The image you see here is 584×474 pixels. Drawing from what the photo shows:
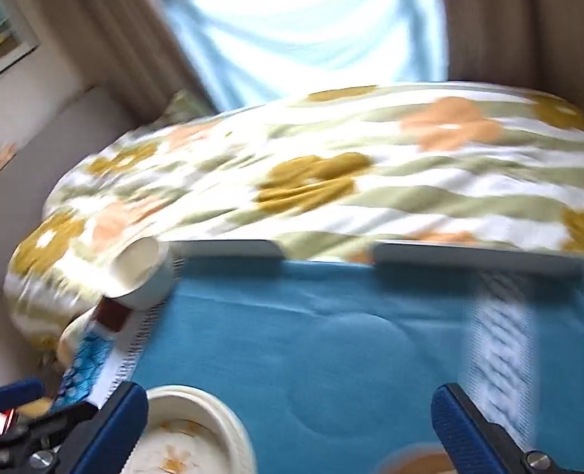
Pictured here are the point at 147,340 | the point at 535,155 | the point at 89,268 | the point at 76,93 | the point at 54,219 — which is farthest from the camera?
the point at 76,93

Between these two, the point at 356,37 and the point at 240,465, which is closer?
the point at 240,465

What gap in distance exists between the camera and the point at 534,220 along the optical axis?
0.56 m

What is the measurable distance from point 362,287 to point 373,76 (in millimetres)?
1251

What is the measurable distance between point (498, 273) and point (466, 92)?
2.816 feet

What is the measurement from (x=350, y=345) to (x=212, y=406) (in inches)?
5.71

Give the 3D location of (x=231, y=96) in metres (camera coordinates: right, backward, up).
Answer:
(-0.290, -1.590, 0.703)

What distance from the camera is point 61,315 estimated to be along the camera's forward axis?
83.1 cm

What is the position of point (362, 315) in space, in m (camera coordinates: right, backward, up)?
(0.073, -0.342, -0.079)

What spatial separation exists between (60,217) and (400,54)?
1451 millimetres

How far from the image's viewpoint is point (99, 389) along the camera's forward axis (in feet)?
1.22

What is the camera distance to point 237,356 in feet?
1.17

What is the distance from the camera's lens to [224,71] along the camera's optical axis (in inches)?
59.15

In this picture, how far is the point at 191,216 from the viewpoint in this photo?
90.8 cm

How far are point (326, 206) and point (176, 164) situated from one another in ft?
2.10

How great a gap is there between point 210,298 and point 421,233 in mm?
415

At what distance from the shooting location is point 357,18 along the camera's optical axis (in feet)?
3.84

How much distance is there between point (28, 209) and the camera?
1.09 meters

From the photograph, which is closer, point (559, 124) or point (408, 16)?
point (559, 124)

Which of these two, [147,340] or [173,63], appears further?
[173,63]

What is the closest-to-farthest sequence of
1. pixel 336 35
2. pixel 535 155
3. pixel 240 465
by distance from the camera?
pixel 240 465
pixel 535 155
pixel 336 35

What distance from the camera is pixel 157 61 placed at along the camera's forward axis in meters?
1.41

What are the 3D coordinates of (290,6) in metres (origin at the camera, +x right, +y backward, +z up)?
(-0.002, -1.207, 0.978)
